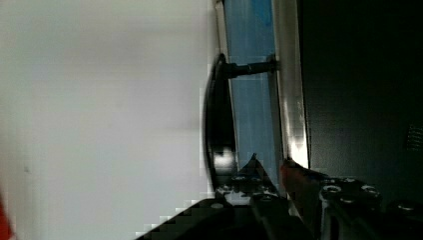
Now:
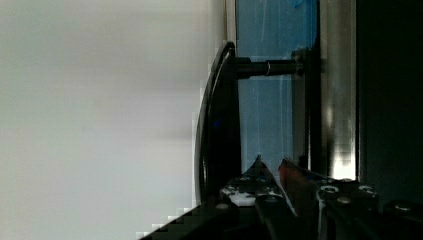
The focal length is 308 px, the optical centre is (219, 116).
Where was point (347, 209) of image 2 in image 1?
on the gripper
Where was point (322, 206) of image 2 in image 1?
on the gripper
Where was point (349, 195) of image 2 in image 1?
on the gripper
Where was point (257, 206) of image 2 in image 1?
on the gripper
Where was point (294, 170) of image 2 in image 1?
on the gripper
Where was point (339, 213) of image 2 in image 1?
on the gripper
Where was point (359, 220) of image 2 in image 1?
on the gripper
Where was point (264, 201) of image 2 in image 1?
on the gripper
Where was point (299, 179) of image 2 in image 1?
on the gripper
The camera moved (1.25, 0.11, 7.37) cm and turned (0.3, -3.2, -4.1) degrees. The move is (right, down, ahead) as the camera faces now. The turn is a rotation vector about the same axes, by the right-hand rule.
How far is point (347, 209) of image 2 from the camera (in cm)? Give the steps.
In image 1: it moves with the camera, so can't triangulate
Estimated depth ~ 10.7 cm
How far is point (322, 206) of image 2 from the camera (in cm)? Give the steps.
In image 1: it moves with the camera, so can't triangulate
Estimated depth ~ 12.0 cm
